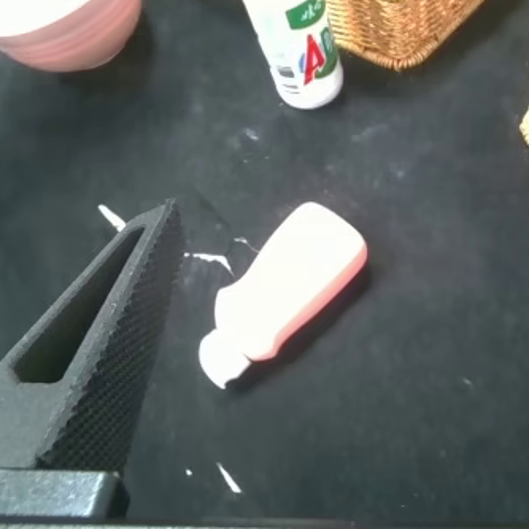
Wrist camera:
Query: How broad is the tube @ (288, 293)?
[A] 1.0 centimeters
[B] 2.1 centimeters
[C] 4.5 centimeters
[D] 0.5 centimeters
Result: C
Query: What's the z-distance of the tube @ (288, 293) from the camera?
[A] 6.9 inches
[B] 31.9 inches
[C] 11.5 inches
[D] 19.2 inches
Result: C
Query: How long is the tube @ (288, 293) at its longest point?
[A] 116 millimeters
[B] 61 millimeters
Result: A
